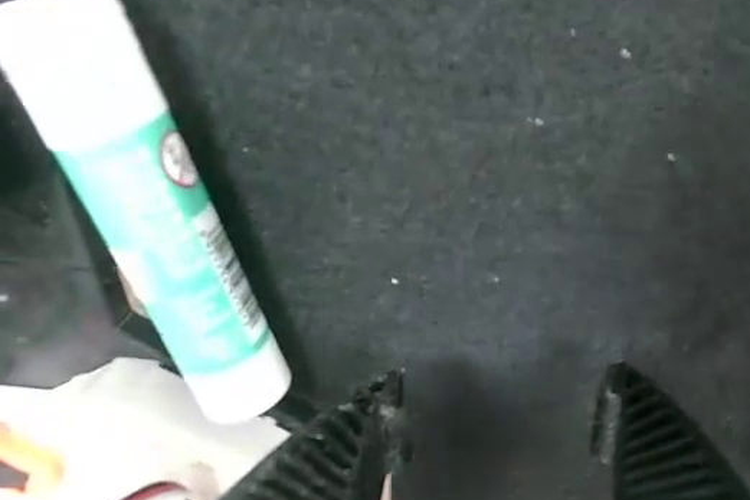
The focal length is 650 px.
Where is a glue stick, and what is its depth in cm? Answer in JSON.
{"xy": [157, 213], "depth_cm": 11.3}
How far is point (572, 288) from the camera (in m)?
0.129
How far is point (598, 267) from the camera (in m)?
0.125
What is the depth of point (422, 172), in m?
0.119
